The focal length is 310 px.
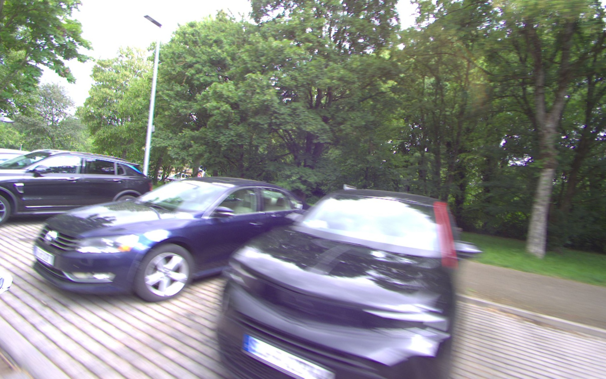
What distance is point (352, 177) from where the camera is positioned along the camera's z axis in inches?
944

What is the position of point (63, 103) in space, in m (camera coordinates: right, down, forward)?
(-22.58, -8.55, 29.25)

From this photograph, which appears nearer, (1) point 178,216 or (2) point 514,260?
(1) point 178,216

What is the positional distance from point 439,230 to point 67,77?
13616 mm

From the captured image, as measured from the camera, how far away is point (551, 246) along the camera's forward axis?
1457 centimetres

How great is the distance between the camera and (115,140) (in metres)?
41.8

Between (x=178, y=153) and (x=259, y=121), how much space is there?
6887 mm

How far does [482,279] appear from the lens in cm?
609

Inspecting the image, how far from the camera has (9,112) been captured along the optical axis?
16.2m

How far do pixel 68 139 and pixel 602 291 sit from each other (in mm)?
38167

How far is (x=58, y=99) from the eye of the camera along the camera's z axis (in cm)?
2894

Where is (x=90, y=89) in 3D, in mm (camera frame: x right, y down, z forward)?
(-25485, -12370, 37086)

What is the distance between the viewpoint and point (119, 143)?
37.9m

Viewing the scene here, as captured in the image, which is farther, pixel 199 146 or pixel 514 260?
pixel 199 146

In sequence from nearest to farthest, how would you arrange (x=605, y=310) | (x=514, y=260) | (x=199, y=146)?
(x=605, y=310)
(x=514, y=260)
(x=199, y=146)

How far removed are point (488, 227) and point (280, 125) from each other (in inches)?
856

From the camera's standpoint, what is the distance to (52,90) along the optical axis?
29.1 metres

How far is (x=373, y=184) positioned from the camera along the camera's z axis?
23.8 metres

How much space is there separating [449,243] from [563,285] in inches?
220

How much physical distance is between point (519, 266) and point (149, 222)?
833 cm

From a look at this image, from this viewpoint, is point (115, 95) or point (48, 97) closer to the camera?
point (48, 97)

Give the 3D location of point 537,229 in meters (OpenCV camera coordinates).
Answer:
(7.60, 0.99, 10.17)

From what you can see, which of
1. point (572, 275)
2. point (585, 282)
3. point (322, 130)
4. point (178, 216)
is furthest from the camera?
point (322, 130)
